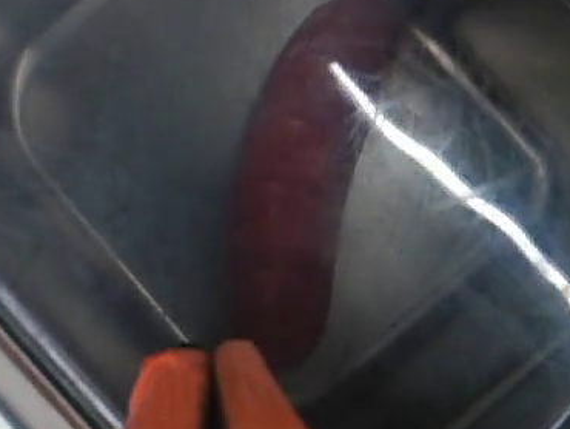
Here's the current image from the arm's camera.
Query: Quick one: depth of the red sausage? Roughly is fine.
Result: Approximately 18 cm
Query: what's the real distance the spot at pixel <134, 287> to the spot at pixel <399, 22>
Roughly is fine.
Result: Approximately 9 cm
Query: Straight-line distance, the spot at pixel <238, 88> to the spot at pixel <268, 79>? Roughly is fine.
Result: Approximately 1 cm
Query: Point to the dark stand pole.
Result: I don't see any dark stand pole in this image.
